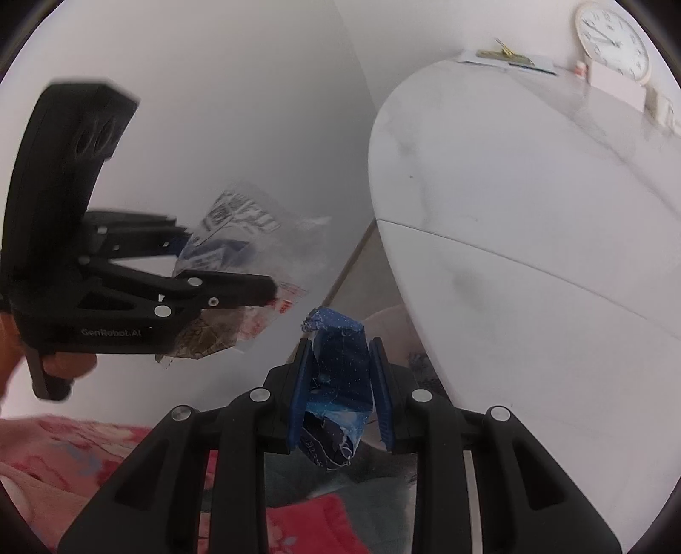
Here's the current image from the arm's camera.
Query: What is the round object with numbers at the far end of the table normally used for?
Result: Telling the time.
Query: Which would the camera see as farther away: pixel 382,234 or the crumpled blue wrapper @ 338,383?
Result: pixel 382,234
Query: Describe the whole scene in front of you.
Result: Two black grippers are beside a white, marble-patterned table with a rounded edge, one holding a crumpled blue wrapper and the other a clear, crinkly piece of packaging. A round clock and a few small items sit at the far end of the table. Pink and red patterned fabric is visible at the lower left, with a plain pale wall behind.
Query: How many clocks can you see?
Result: One.
